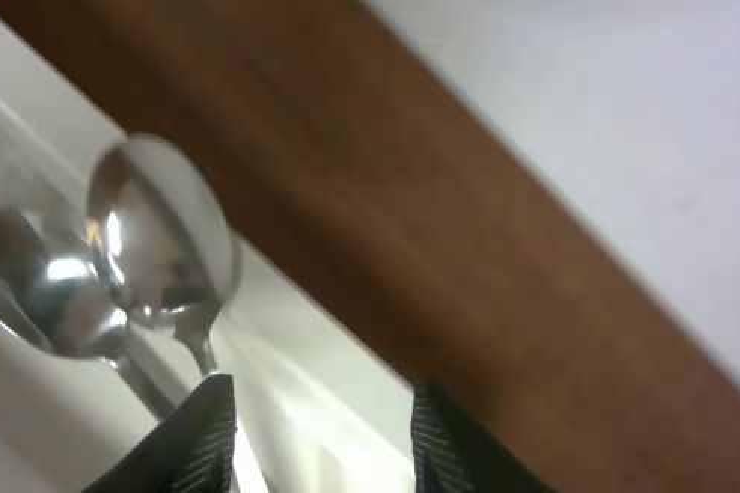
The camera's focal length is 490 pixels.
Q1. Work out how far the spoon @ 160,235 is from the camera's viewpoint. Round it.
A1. Approx. 16 centimetres

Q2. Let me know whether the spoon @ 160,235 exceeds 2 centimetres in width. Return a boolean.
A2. True

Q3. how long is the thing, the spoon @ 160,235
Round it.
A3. Approx. 7 centimetres

